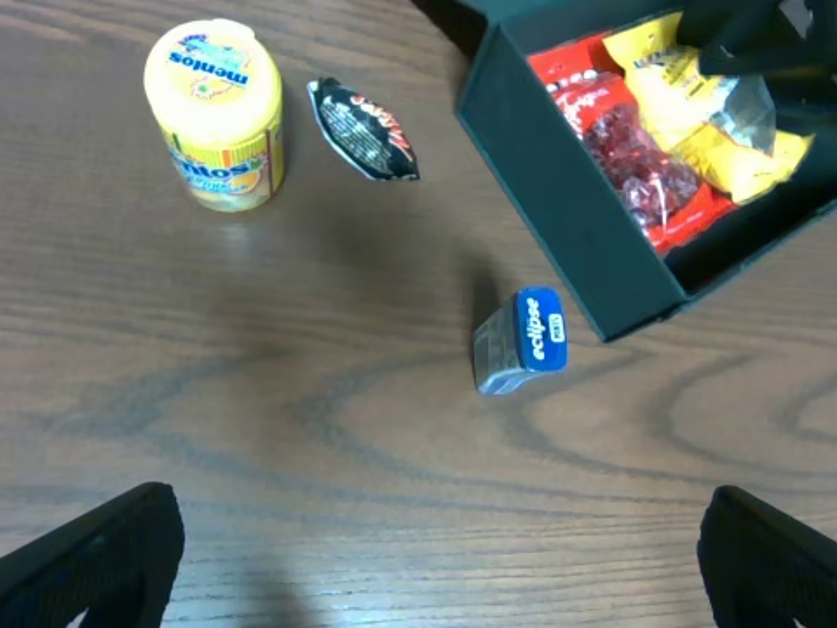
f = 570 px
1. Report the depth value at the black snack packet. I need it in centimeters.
33.4 cm
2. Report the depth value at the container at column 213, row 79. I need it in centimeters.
23.7 cm
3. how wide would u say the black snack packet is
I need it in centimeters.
3.6 cm
